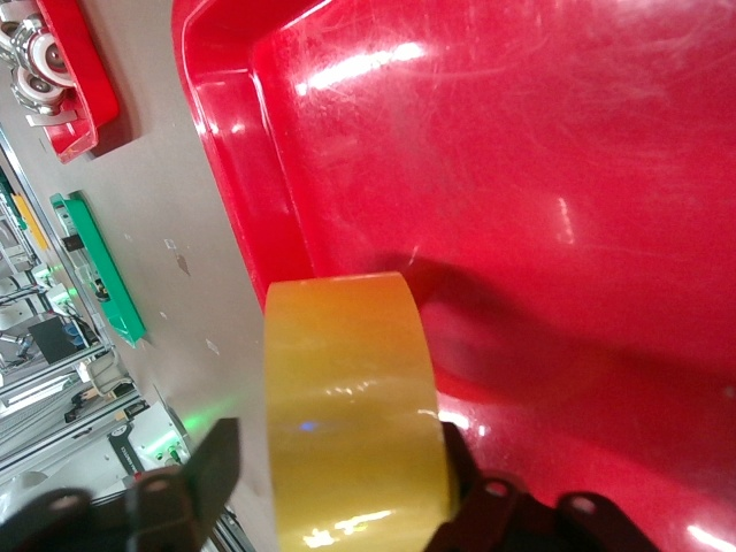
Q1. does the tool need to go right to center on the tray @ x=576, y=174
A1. yes

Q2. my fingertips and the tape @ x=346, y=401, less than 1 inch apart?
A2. no

